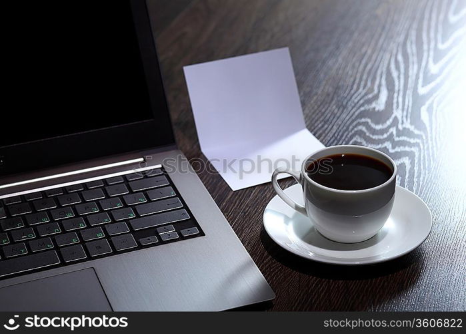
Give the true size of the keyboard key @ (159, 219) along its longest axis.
About 5.0 centimetres.
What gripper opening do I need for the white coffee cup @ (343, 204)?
Around 7.7 centimetres, I'd say.
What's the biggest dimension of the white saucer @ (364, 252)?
It's 13.4 centimetres long.
